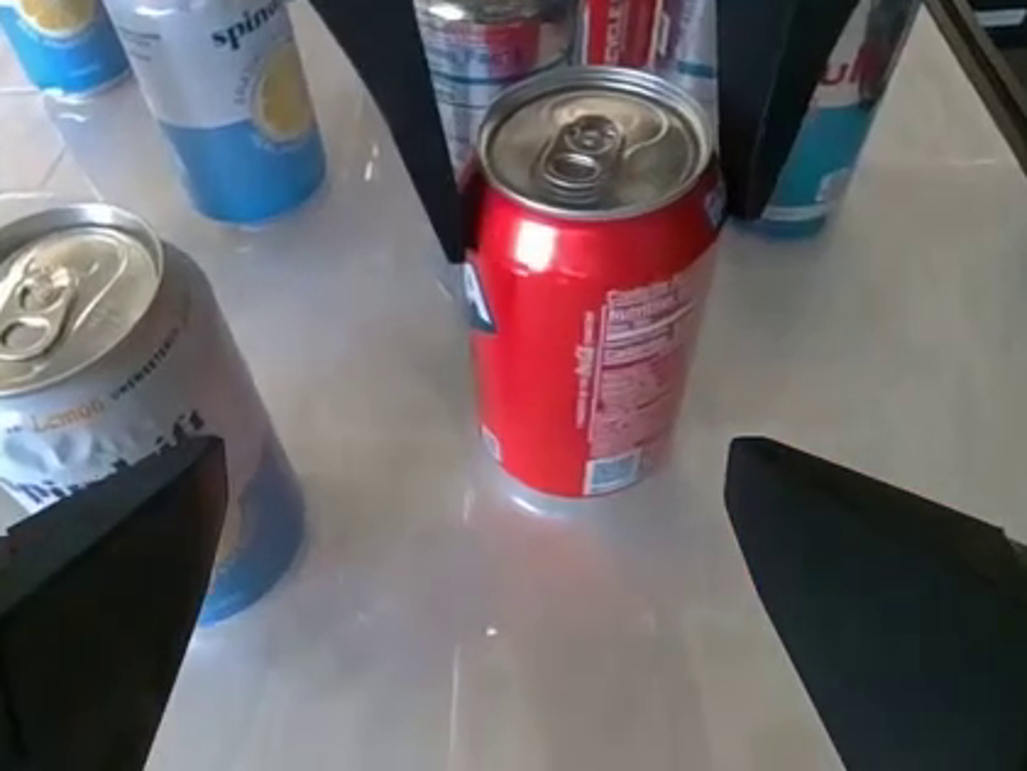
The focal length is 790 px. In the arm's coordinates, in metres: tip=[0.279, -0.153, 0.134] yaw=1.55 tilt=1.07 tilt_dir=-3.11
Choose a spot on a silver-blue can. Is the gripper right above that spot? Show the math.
Silver-blue can: at (81, 383)
Where the gripper would land: (507, 749)
Error right in the picture ≈ -0.082 m
Error up in the picture ≈ 0.041 m
Picture right, in the arm's axes = (cos(yaw), sin(yaw)) = (cos(1.55), sin(1.55)) = (0.021, 1.000)
Picture up, in the arm's axes = (-sin(yaw), cos(yaw)) = (-1.000, 0.021)
Move = error right × picture right + error up × picture up = -0.082 × (0.021, 1.000) + 0.041 × (-1.000, 0.021) = (-0.043, -0.081) m
Target = tip + move = (0.279, -0.153) + (-0.043, -0.081) = (0.236, -0.234) m
Distance to move = √((-0.043)² + (-0.081)²) = 0.092 m
Lined up (within 0.02 m)? 0.092 ≥ 0.02, so no
